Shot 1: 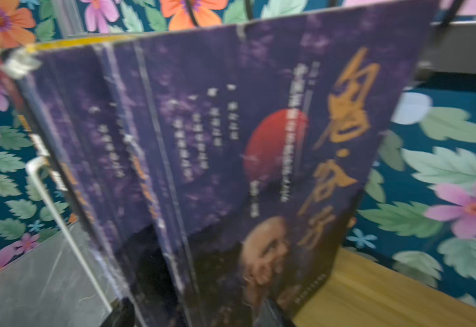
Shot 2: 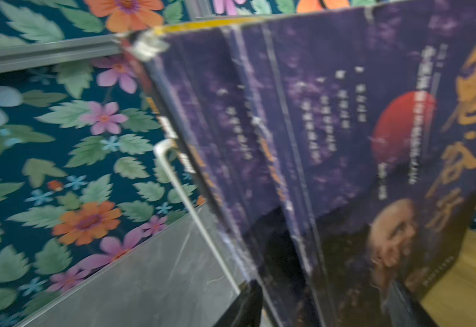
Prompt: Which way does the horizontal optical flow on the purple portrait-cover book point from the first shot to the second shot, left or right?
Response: right

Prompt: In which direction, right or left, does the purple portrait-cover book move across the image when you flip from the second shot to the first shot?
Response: left

